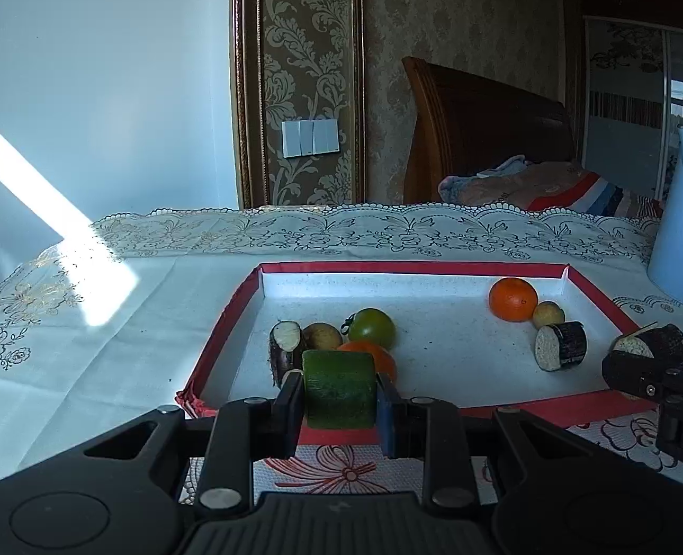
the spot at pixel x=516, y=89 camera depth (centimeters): 169.1
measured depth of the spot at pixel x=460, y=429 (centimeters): 8.4
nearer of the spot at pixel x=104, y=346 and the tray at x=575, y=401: tray at x=575, y=401
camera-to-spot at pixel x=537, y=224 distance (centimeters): 60.0
